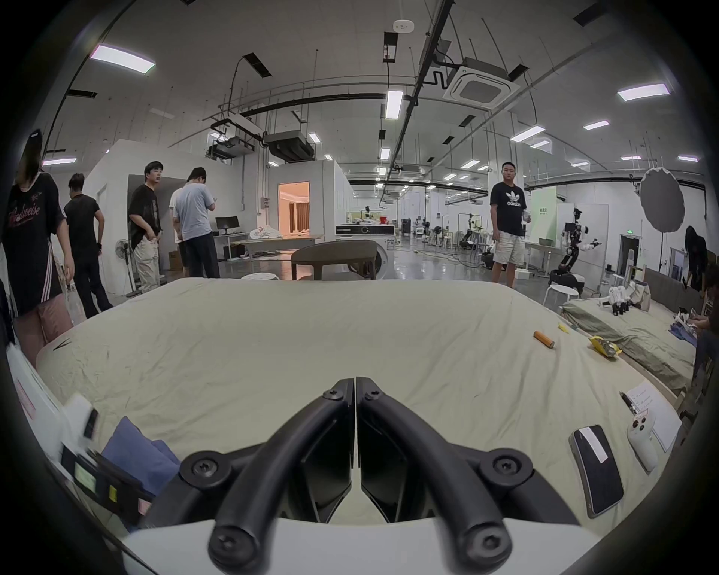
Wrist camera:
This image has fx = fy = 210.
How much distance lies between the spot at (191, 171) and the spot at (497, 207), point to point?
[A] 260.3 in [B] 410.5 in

A

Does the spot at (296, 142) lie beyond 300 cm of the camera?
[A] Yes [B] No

A

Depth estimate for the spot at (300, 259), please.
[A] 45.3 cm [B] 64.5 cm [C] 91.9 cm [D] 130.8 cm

D

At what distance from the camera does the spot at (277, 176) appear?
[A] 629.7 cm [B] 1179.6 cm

A

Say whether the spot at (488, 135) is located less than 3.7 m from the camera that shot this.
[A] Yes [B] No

B

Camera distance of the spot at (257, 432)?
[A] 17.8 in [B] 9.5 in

B

